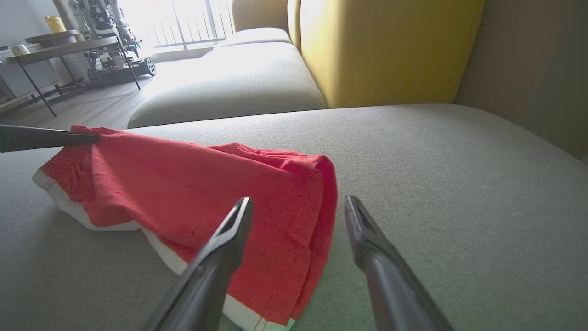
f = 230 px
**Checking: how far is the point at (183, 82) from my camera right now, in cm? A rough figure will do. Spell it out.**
Seventy-two centimetres.

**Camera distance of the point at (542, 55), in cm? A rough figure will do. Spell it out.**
Thirty-three centimetres.

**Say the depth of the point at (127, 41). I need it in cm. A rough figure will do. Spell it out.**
Two hundred fourteen centimetres.

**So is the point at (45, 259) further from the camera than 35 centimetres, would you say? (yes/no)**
No.

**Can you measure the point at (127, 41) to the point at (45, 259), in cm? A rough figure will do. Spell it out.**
Two hundred seventy-two centimetres.

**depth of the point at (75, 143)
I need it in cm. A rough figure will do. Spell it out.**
Twenty-three centimetres.

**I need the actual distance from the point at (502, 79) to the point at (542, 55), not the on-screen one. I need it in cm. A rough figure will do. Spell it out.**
Eight centimetres.

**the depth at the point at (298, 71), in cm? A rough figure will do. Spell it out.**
Seventy-eight centimetres.

